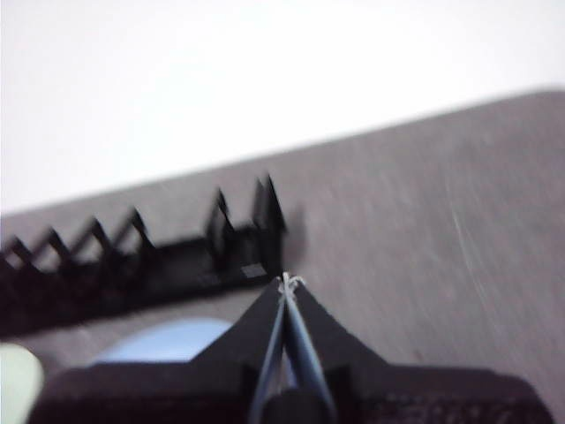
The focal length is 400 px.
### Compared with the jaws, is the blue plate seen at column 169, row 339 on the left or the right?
left

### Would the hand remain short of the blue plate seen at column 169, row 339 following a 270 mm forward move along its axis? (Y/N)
N.

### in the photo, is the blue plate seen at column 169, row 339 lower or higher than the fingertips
Lower.

